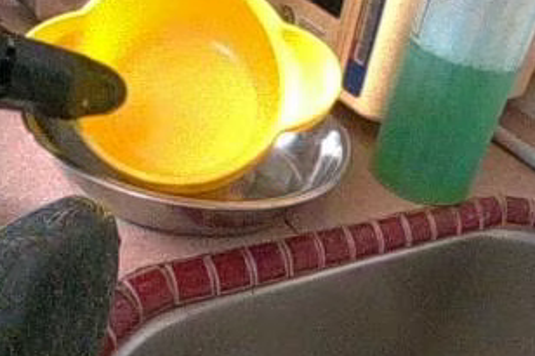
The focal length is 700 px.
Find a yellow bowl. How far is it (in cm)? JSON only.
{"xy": [224, 77], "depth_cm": 34.4}
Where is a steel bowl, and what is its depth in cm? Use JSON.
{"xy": [303, 167], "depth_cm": 36.2}
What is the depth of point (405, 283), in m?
0.380
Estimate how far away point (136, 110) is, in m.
0.338
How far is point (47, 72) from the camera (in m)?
0.279
